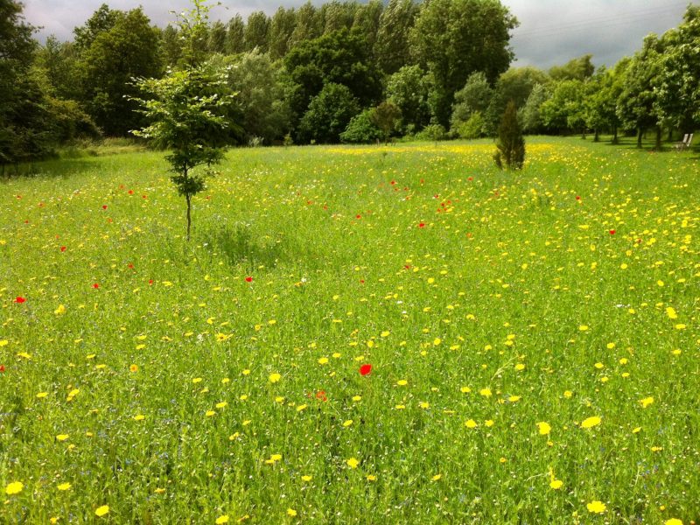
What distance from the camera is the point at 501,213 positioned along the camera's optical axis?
1020 centimetres

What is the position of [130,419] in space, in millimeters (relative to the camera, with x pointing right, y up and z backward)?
(-1705, -1222, -3336)

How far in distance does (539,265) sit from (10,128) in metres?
26.1

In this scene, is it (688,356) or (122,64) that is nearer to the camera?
(688,356)

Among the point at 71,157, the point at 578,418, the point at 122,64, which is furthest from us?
the point at 122,64

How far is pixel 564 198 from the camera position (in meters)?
11.1

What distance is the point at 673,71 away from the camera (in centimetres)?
2298

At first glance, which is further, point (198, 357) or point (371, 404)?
point (198, 357)

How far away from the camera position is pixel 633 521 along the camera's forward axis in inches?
98.4

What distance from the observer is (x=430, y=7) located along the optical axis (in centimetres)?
6162

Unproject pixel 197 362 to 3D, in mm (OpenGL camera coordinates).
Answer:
(-1515, -994, -4254)

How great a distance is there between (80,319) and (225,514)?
4031 mm

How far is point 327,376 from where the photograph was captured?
13.3ft

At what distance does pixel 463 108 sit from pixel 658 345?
5513 cm

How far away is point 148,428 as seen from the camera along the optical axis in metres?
3.36

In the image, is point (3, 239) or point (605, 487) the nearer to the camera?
point (605, 487)

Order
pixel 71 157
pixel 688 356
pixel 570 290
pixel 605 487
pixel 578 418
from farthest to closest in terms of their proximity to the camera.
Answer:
pixel 71 157
pixel 570 290
pixel 688 356
pixel 578 418
pixel 605 487

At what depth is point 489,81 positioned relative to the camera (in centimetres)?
6294

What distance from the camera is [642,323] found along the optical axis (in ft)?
15.5

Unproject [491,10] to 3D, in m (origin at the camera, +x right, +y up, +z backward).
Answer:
(19.64, 34.96, -59.59)

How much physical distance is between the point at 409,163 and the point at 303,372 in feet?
50.2

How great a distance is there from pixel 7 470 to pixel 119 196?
1306 cm

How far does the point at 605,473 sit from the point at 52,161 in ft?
108
